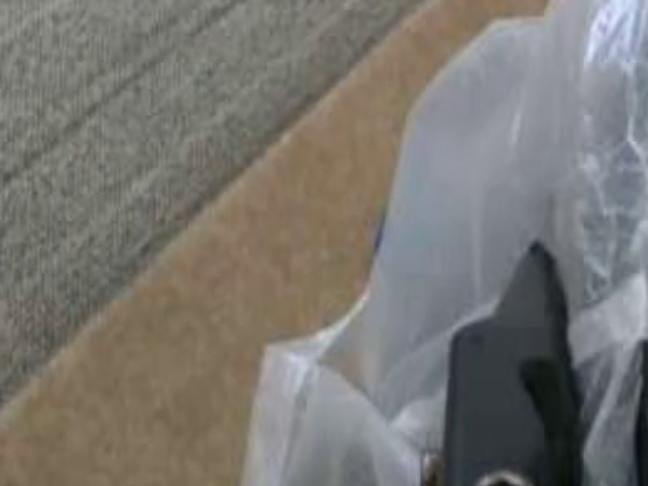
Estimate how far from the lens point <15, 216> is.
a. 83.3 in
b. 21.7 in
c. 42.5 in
b

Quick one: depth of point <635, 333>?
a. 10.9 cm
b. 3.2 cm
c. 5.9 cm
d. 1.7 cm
a

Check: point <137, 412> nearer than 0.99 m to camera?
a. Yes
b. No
a

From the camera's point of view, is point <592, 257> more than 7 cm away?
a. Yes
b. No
a

